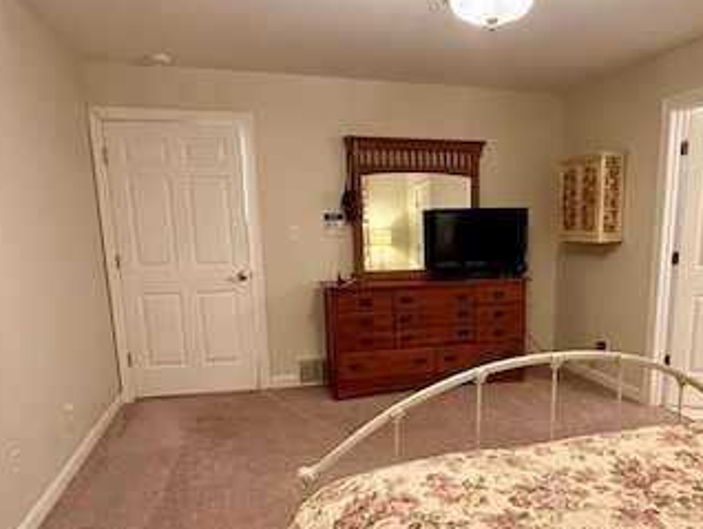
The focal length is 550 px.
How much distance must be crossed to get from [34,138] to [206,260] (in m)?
1.45

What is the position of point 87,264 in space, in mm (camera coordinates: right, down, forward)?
(-1599, 50, 3829)

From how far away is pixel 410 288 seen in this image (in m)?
4.08

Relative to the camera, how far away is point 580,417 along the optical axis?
3319 millimetres

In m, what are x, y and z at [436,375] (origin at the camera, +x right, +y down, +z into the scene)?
(0.71, 0.90, 4.18)

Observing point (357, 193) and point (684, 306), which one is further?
point (357, 193)

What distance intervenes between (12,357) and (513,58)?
329 cm

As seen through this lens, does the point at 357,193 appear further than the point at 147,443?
Yes

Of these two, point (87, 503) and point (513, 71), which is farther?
point (513, 71)

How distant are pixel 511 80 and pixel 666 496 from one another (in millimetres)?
3781

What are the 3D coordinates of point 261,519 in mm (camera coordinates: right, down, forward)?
(-378, 1167, 2445)

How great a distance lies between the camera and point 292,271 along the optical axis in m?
4.44

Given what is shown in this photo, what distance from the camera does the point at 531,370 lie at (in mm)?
4569

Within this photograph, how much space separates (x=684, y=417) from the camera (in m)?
3.14

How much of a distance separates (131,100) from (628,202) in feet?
11.7

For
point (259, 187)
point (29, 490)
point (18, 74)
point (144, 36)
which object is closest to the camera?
point (29, 490)

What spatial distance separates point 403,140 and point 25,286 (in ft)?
9.00

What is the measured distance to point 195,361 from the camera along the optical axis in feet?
14.4

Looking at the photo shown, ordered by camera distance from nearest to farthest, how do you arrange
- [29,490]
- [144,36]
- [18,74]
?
[29,490] → [18,74] → [144,36]

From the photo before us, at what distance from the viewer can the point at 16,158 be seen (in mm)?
2885

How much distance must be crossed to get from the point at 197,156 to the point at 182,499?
250cm

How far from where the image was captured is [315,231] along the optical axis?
4439mm

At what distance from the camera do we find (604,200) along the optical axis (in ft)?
12.6
